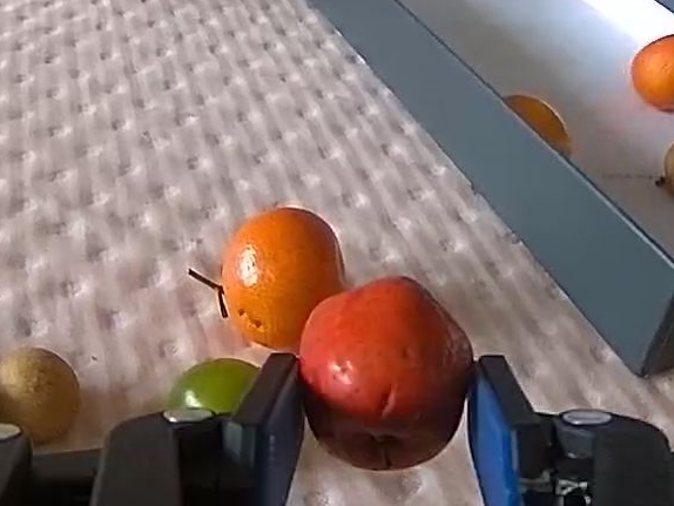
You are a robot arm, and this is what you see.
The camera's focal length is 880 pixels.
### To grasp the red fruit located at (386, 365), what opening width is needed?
Probably around 28 mm.

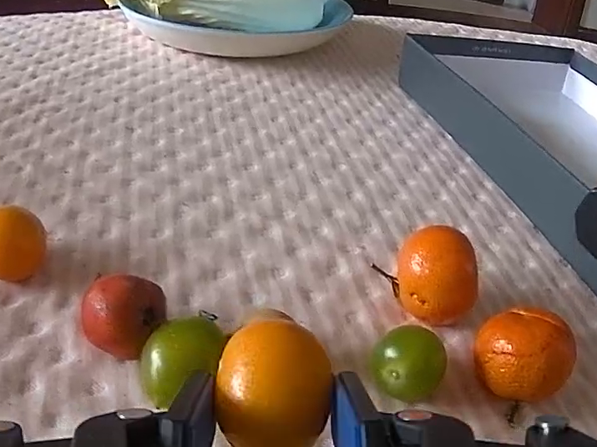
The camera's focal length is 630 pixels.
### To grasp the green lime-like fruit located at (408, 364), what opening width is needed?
Probably around 27 mm.

